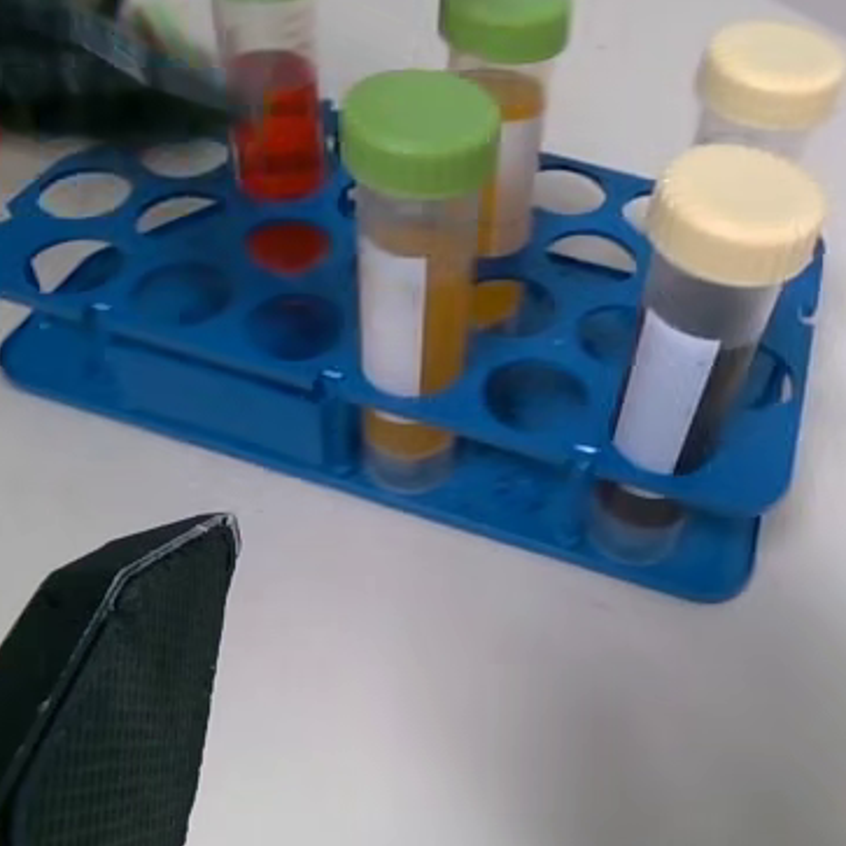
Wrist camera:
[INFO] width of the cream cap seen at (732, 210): 3.4 cm
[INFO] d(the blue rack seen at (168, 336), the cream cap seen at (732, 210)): 15.0 cm
